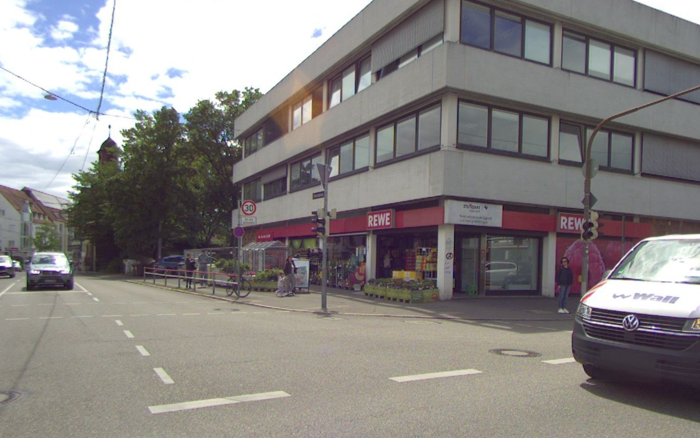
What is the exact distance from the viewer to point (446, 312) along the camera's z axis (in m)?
14.5

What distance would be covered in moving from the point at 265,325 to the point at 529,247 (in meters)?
14.4

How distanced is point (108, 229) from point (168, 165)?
53.0 ft

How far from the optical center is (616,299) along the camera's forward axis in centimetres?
649

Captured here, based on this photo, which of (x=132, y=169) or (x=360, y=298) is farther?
(x=132, y=169)

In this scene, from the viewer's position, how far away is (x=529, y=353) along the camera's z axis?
833 cm

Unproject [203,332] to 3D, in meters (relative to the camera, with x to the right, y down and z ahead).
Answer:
(-2.85, 2.11, 9.66)

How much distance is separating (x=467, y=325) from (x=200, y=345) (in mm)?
6362

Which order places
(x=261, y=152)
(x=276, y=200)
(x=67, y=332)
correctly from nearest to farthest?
1. (x=67, y=332)
2. (x=276, y=200)
3. (x=261, y=152)

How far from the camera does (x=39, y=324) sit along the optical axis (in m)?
9.98

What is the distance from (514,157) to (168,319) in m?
13.9

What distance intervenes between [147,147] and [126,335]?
3754 centimetres

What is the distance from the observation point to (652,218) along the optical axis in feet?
81.1

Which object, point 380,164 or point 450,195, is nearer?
point 450,195

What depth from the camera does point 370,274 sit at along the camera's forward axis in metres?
20.8

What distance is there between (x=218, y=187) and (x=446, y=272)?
34.0 meters

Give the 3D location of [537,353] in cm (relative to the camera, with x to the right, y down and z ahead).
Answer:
(300, 209, 825)

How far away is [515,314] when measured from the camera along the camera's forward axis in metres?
14.3

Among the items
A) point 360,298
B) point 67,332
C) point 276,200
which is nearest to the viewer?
point 67,332

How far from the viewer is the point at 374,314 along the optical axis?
1359cm

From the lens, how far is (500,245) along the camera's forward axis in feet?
75.9

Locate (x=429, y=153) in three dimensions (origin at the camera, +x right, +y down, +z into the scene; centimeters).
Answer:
(281, -221, 1859)

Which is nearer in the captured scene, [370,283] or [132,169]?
[370,283]
